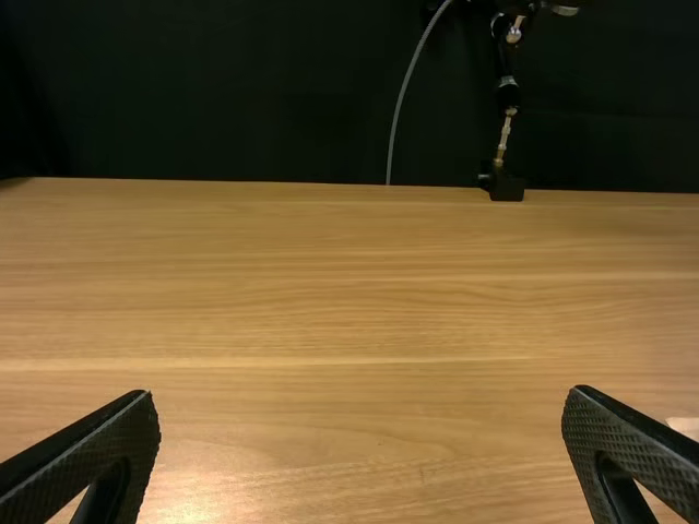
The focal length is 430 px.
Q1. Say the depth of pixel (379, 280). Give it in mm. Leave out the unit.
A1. 405

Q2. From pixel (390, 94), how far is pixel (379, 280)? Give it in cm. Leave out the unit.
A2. 37.3

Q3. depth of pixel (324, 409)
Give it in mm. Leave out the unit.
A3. 271

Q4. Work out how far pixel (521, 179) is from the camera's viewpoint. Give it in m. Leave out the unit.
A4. 0.580

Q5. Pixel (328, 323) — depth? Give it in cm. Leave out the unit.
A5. 34.6

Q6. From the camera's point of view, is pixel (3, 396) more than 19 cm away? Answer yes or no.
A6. Yes.

